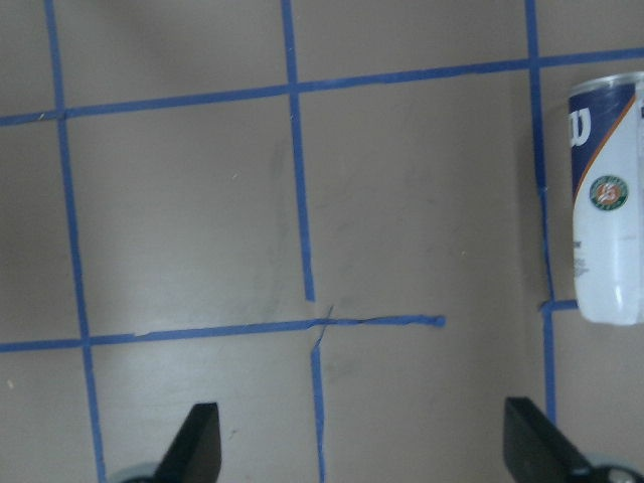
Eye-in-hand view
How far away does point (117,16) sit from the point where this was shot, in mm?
470 millimeters
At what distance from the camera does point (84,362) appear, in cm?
50.2 centimeters
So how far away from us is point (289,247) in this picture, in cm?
48.1 centimeters
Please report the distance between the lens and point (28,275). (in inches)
19.6 inches
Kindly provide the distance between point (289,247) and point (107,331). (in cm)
21.6 centimeters
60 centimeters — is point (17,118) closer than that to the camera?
yep
